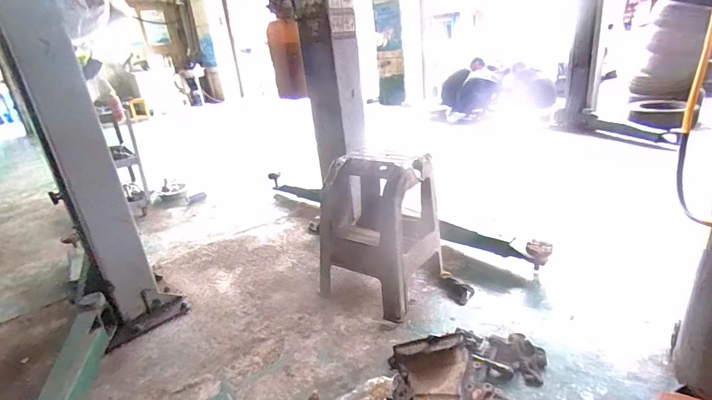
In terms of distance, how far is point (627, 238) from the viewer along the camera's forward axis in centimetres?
157.0

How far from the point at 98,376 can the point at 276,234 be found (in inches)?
45.07

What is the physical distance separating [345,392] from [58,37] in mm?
1529

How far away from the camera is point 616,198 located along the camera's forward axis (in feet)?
5.335

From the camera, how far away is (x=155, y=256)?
225.4cm

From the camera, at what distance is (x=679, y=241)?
1.459m

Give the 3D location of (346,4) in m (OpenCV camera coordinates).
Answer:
(-0.042, -0.874, 1.777)

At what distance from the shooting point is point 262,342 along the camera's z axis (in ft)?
5.075

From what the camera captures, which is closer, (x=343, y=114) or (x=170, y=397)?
(x=170, y=397)

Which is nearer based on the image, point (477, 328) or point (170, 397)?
point (170, 397)

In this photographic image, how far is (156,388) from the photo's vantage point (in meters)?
1.397

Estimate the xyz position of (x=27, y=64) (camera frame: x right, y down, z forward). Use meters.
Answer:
(-1.114, -0.459, 1.346)

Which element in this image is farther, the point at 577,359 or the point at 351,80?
the point at 351,80

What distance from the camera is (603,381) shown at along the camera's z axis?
4.058 ft

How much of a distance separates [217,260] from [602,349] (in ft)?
5.909

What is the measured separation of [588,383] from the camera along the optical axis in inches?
48.43

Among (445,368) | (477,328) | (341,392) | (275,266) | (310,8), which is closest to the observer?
(445,368)

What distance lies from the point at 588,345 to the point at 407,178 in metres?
0.842

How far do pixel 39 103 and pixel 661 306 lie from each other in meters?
2.334

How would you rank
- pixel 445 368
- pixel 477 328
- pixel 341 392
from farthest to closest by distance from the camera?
pixel 477 328 → pixel 341 392 → pixel 445 368

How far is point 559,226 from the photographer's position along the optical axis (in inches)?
67.64

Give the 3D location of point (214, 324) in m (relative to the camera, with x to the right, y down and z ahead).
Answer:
(-0.598, 0.525, 1.677)

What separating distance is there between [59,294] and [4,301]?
0.929 feet
